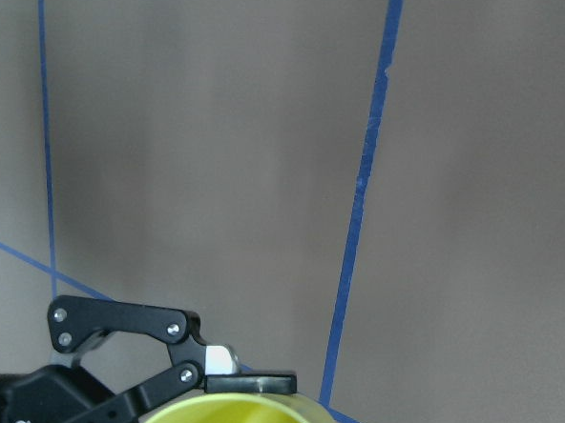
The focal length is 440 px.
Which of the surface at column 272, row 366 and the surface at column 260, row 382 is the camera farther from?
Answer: surface at column 272, row 366
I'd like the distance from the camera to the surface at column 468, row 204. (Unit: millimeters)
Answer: 293
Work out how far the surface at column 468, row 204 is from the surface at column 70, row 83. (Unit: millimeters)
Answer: 423
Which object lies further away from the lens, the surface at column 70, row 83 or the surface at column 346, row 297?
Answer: surface at column 70, row 83
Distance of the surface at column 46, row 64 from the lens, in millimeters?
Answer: 495
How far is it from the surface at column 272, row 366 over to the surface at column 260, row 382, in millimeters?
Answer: 256
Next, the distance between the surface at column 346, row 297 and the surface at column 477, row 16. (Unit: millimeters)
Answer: 221
